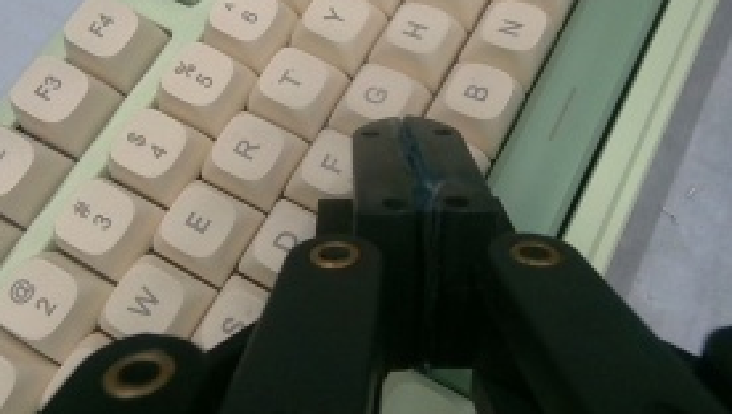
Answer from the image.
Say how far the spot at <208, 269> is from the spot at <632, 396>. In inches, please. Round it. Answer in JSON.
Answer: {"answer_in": 3}
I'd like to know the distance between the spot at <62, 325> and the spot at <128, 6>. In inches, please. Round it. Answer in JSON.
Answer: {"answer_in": 3}
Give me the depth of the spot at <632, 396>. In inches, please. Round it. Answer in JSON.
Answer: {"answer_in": 2}
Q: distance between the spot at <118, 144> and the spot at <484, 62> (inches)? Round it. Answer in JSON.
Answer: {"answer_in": 3}
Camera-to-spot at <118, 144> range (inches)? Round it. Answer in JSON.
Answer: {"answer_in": 5}
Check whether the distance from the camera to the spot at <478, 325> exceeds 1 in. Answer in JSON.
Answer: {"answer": true}
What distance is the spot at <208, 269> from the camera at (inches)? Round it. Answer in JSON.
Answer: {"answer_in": 5}
